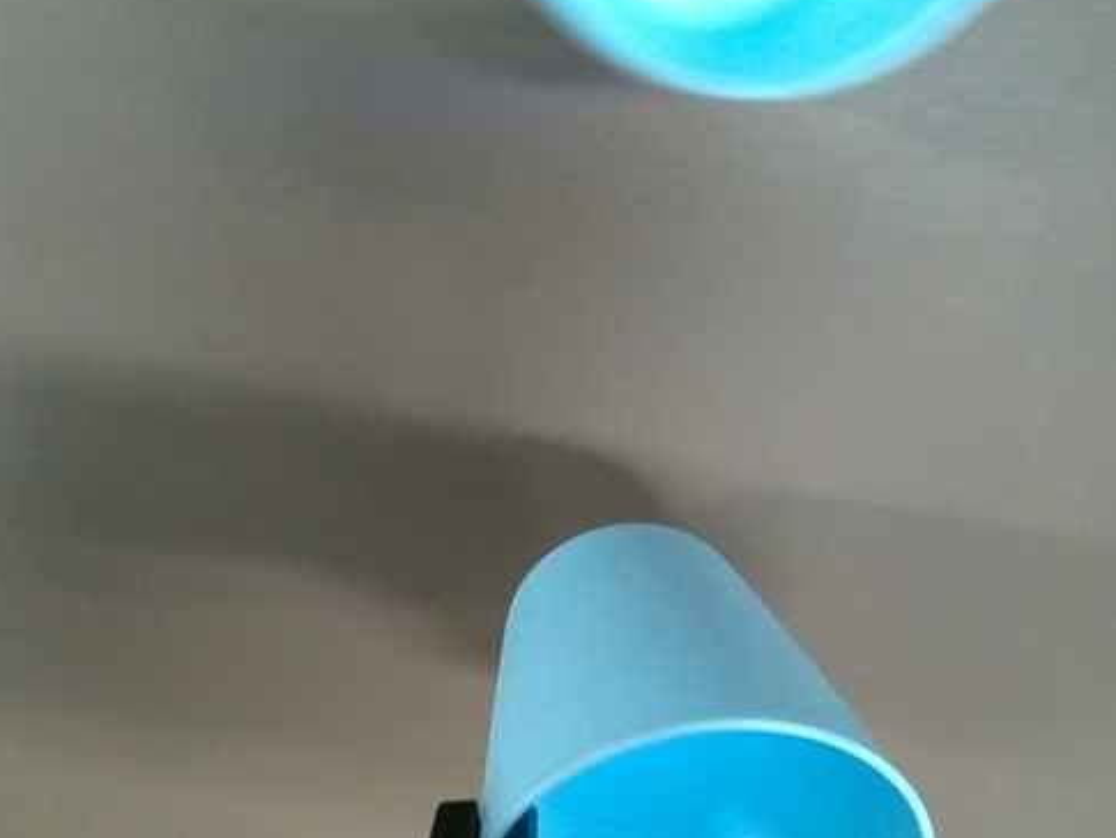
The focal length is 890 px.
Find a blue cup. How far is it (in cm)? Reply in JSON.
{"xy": [707, 783], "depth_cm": 19.0}
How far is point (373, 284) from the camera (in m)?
0.22
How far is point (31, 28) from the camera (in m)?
0.20
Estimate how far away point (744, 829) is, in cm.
17.7
